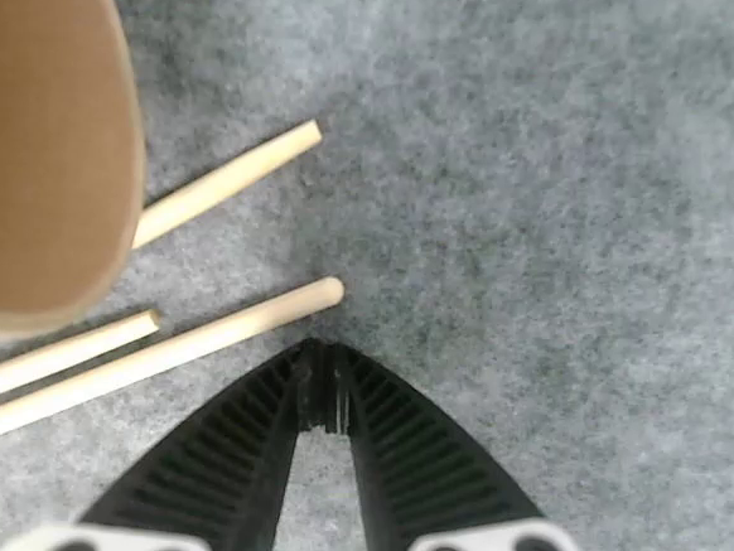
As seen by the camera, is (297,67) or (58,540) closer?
(58,540)

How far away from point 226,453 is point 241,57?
0.293 ft

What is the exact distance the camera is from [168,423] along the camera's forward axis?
158 millimetres

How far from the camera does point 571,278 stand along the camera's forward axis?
14.9cm

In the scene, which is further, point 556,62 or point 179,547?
point 556,62

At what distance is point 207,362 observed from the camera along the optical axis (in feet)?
0.50

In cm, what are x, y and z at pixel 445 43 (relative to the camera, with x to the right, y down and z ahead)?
(1.8, -5.4, 13.3)

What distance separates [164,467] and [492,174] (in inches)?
3.87

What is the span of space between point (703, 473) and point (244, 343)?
13.6 cm

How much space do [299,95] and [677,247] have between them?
103 mm

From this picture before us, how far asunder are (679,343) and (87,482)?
0.552 ft

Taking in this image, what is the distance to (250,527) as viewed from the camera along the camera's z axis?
0.09 meters

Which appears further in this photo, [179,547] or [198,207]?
[198,207]

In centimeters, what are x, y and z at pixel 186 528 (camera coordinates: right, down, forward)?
(-2.5, 3.5, 8.0)

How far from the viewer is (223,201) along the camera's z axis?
141mm

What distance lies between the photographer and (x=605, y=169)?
0.461ft

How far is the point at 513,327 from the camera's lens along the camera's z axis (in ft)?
0.50

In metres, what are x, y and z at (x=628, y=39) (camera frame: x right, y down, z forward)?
(0.061, -0.055, 0.132)

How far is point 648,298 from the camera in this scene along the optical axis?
15.0 centimetres

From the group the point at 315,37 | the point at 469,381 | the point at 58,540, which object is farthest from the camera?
the point at 469,381

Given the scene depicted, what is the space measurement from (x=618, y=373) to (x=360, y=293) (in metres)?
0.07

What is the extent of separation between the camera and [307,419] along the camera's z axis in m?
0.12

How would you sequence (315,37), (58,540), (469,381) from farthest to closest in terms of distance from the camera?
1. (469,381)
2. (315,37)
3. (58,540)
